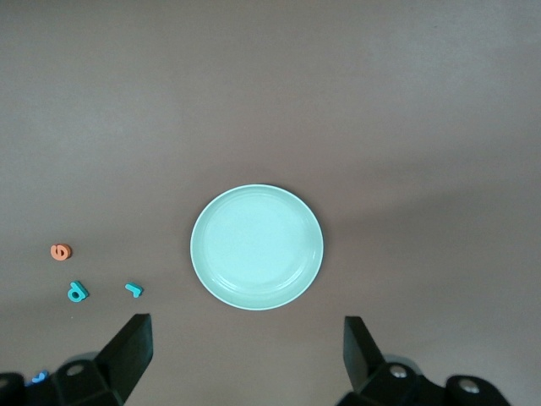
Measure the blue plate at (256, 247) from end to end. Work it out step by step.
Real size ≈ 19.8 cm
Edge pixels: (211, 292), (302, 201)
Size in pixels = sqrt((302 - 211)^2 + (292 - 201)^2) = 129 px
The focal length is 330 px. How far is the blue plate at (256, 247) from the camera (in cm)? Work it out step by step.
Depth = focal length * real size / size in pixels = 330 * 19.8 / 129 = 50.7 cm
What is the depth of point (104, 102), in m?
0.461
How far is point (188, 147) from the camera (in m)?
0.478
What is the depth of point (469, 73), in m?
0.466
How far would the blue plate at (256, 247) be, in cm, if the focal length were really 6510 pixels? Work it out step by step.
Depth = focal length * real size / size in pixels = 6510 * 19.8 / 129 = 999.2 cm
